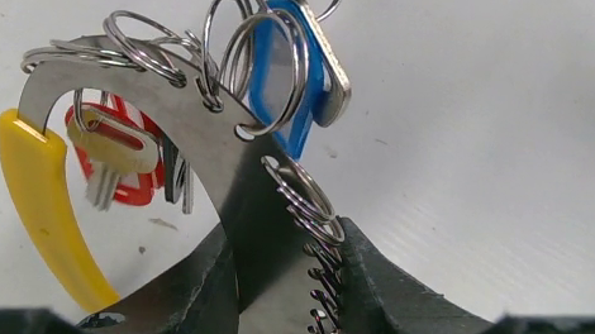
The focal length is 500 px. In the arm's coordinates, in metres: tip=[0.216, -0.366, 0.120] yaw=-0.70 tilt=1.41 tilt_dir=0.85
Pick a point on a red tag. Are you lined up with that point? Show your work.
Red tag: at (136, 190)
Spot straight below the gripper: (293, 226)
Gap right in the image: about -0.044 m
Gap up in the image: about 0.002 m
Image right, in the arm's axes = (cos(yaw), sin(yaw)) = (cos(-0.70), sin(-0.70)) = (0.765, -0.644)
Image up, in the arm's axes = (-sin(yaw), cos(yaw)) = (0.644, 0.765)
Move = gap right * image right + gap up * image up = -0.044 * (0.765, -0.644) + 0.002 * (0.644, 0.765) = (-0.032, 0.030) m
Target = tip + move = (0.216, -0.366) + (-0.032, 0.030) = (0.184, -0.336) m
Distance to move = sqrt((-0.032)^2 + 0.030^2) = 0.044 m
Lined up (within 0.02 m)? 0.044 >= 0.02, so no
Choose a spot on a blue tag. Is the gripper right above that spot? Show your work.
Blue tag: at (271, 80)
Spot straight below the gripper: (293, 226)
Gap right in the image: about -0.010 m
Gap up in the image: about 0.009 m
Image right, in the arm's axes = (cos(yaw), sin(yaw)) = (cos(-0.70), sin(-0.70)) = (0.765, -0.644)
Image up, in the arm's axes = (-sin(yaw), cos(yaw)) = (0.644, 0.765)
Move = gap right * image right + gap up * image up = -0.010 * (0.765, -0.644) + 0.009 * (0.644, 0.765) = (-0.002, 0.013) m
Target = tip + move = (0.216, -0.366) + (-0.002, 0.013) = (0.214, -0.353) m
Distance to move = sqrt((-0.002)^2 + 0.013^2) = 0.013 m
Lined up (within 0.02 m)? 0.013 < 0.02, so yes
